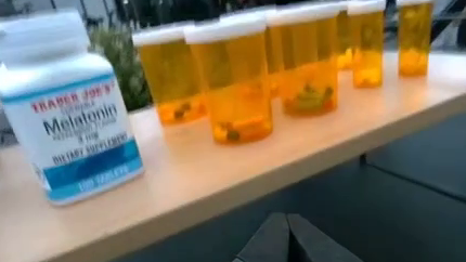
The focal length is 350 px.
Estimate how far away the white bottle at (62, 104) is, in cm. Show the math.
Physical size ~ 8.0 cm
Edge pixels: (31, 17), (95, 193)
Size in pixels = sqrt((95 - 31)**2 + (193 - 17)**2) = 187 px
Distance = focal length * physical size / size in pixels = 350 * 8.0 / 187 = 15.0 cm
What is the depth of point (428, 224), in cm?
33.8
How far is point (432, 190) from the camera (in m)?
0.39
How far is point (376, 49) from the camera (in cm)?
25.8
